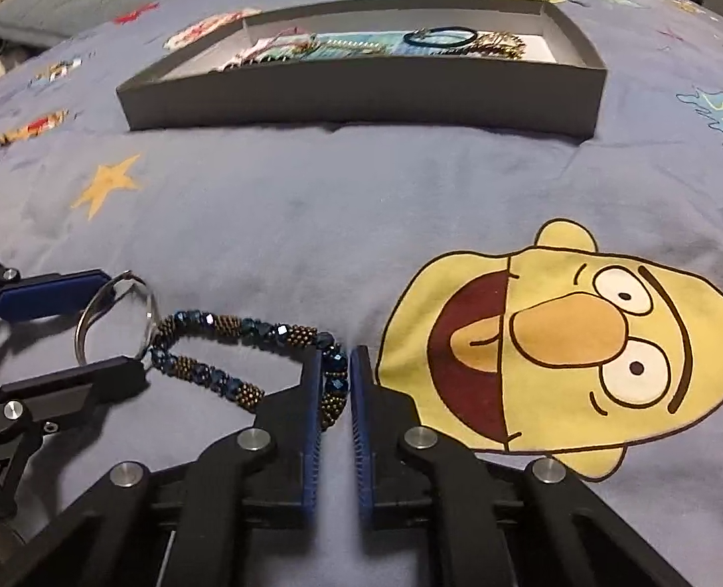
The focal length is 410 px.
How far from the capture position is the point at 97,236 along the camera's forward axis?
0.574 feet

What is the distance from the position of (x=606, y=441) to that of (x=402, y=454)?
0.06 metres

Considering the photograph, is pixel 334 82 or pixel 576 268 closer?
pixel 576 268

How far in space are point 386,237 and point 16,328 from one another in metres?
0.18

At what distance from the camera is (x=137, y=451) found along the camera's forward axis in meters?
0.11

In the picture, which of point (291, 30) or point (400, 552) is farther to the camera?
point (291, 30)

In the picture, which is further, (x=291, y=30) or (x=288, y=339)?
(x=291, y=30)

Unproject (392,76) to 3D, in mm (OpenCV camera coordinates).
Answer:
(16, -100, 170)

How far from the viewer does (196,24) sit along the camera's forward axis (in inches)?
18.11

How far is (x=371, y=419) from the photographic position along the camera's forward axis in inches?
3.56

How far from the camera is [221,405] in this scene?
0.12 meters

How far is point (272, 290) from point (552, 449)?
3.96 inches

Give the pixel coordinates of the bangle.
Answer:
(115,315)

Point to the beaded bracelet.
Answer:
(238,351)

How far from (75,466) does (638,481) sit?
6.83 inches

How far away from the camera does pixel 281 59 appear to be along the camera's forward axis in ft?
0.95

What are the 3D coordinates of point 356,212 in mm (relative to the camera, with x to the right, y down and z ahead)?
(-2, -30, 148)

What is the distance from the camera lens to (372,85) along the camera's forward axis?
177 millimetres

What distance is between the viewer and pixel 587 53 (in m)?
0.17
